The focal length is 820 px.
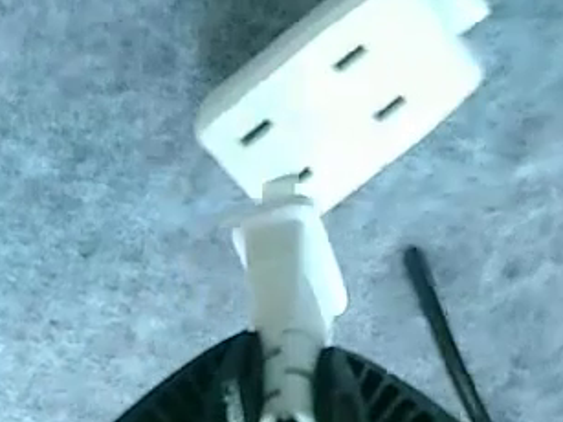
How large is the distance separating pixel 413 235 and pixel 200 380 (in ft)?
0.265

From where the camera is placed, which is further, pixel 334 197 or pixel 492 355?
pixel 492 355

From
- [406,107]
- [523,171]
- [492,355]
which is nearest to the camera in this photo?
[406,107]

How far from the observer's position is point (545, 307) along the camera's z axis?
18.8cm

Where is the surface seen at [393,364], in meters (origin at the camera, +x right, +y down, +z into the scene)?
(0.027, 0.037, 0.199)

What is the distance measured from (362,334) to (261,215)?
65 millimetres

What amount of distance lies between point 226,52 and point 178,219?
0.132ft

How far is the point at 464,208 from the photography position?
17.7 cm

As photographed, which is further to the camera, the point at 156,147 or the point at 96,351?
the point at 96,351

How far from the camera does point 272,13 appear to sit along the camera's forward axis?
0.159 m

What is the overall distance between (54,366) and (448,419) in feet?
0.425

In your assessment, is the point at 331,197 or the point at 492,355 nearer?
the point at 331,197

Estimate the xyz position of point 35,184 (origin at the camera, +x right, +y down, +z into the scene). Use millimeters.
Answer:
(-52, -6, 182)

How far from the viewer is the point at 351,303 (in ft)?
0.628

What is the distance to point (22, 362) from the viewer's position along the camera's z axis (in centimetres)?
20.7

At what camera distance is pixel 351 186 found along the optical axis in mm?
157

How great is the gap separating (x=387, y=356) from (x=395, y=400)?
0.092m

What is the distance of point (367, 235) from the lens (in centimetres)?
18.2

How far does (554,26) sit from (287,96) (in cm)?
5.4

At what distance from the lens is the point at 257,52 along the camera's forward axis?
16.3 centimetres

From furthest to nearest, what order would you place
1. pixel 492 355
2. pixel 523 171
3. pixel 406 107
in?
1. pixel 492 355
2. pixel 523 171
3. pixel 406 107

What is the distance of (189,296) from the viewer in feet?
0.634

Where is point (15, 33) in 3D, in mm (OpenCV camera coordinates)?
(-51, -34, 166)
